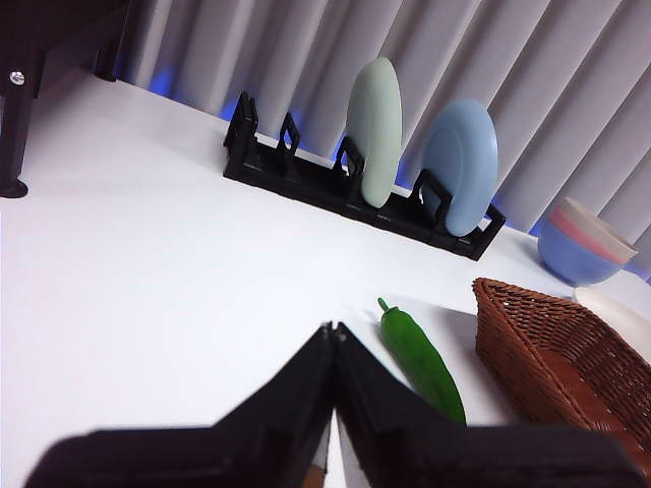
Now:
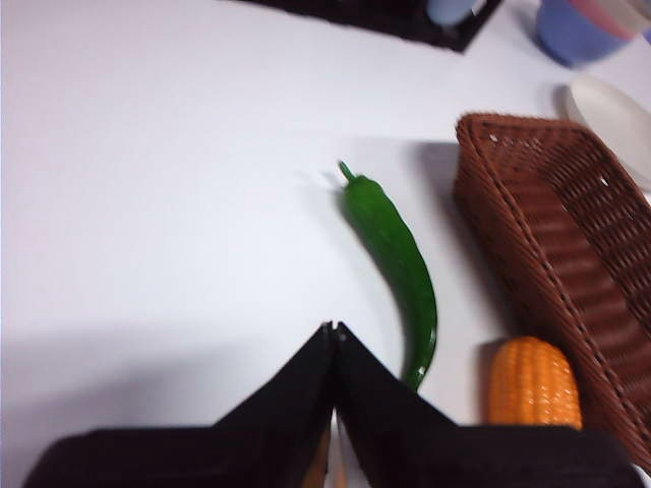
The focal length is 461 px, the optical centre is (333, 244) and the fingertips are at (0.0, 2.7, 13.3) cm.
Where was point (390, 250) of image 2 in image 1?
[422, 368]
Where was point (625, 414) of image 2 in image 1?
out of view
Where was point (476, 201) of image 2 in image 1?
[495, 346]
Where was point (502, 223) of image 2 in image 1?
[523, 361]
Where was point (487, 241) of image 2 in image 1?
[509, 382]
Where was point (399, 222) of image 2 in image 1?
[429, 346]
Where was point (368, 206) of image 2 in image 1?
[402, 331]
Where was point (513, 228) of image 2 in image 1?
[534, 365]
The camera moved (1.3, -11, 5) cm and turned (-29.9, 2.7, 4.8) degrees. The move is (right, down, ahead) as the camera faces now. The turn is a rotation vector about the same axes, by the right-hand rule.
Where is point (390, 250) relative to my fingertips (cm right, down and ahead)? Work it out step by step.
In image 1: (422, 368)
Lens distortion: small
With the camera's turn undone = (422, 368) rotated by (29.9, -2.7, -4.8) degrees = (399, 115)
Parallax in y = 115 - 250 = -135 px
Pixels from centre = 115 - 244 = -129 px
Depth = (focal length * move down - pixels from centre * move ahead) / parallax = (461 * (-11) - (-129) * 5) / (-135) = (-5071 - (-645)) / (-135) = -4426 / (-135) = 32.8 cm
Right of the camera = (x - centre x) * depth / focal length = (390 - 333) * 32.8 / 461 = 4.1 cm
Down from the camera = (y - centre y) * depth / focal length = (250 - 244) * 32.8 / 461 = 0.4 cm
From the fingertips = (right, down, depth) - fingertips = (4.1, 0.4, 32.8) - (0.0, 2.7, 13.3) = (4.1, -2.3, 19.5) cm
Is that point where the fingertips would close? no
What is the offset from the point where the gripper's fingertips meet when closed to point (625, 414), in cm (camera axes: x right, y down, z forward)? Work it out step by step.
In image 1: out of view, so can't triangulate
Depth by eye ≈ 27.1 cm
Right of the camera = (x - centre x) * depth / focal length = (625 - 333) * 27.1 / 461 = 17.2 cm
Down from the camera = (y - centre y) * depth / focal length = (414 - 244) * 27.1 / 461 = 10.0 cm
From the fingertips = (right, down, depth) - fingertips = (17.2, 10.0, 27.1) - (0.0, 2.7, 13.3) = (17.2, 7.3, 13.8) cm
Is that point where the fingertips would close? no
